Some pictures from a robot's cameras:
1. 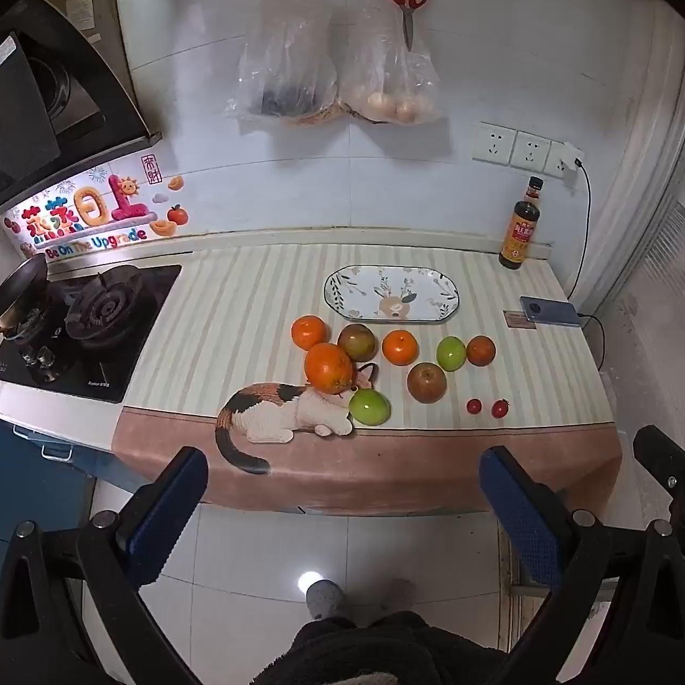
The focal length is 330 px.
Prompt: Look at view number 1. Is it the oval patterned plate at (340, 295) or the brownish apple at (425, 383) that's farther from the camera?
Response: oval patterned plate

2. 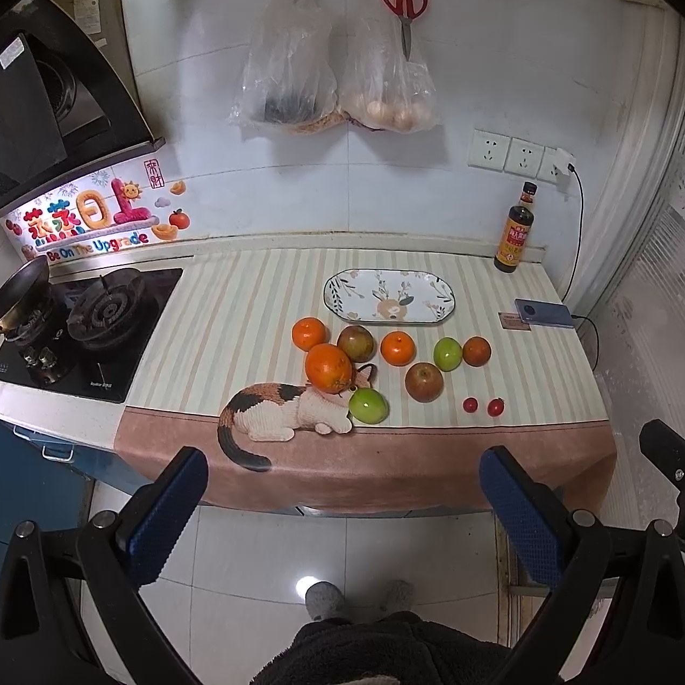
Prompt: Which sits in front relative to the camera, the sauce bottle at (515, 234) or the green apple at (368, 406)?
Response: green apple

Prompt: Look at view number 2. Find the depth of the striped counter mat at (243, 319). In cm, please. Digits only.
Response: 67.3

